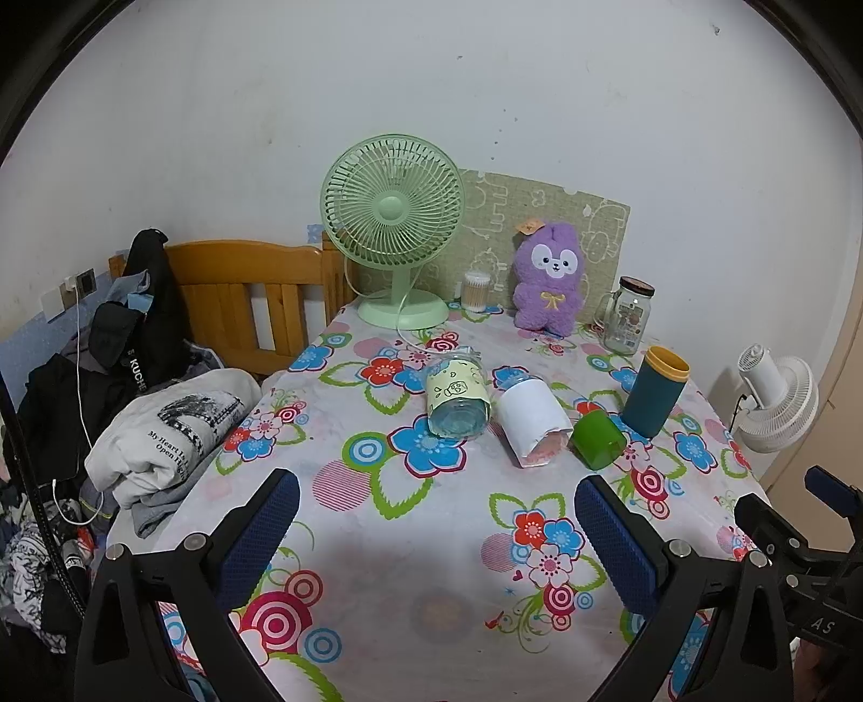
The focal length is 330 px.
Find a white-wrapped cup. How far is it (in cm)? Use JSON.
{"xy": [538, 427], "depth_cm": 29.6}
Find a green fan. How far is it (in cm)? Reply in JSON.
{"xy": [394, 193], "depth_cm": 41.0}
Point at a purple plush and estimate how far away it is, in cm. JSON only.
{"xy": [549, 264], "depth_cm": 56.3}
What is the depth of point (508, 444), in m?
0.355
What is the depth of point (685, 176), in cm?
47.0
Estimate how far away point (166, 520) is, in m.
0.338
